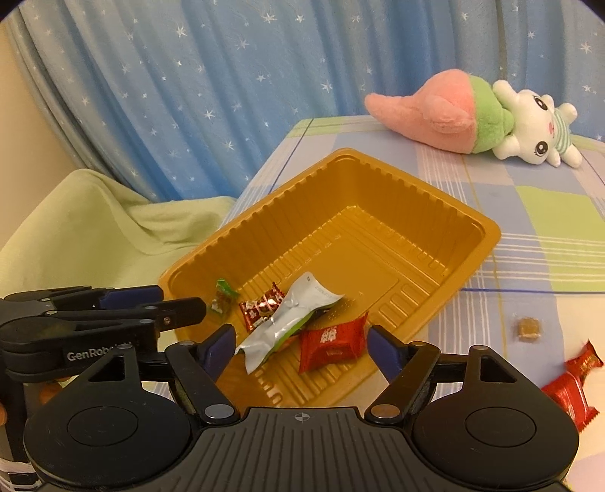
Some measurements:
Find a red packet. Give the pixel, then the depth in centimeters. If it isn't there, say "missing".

(333, 343), 21.7 cm

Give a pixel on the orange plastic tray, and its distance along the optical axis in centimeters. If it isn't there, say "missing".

(446, 212), 23.4 cm

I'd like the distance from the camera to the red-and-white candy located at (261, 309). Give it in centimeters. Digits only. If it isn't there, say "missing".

27.4

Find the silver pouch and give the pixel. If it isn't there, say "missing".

(291, 318)

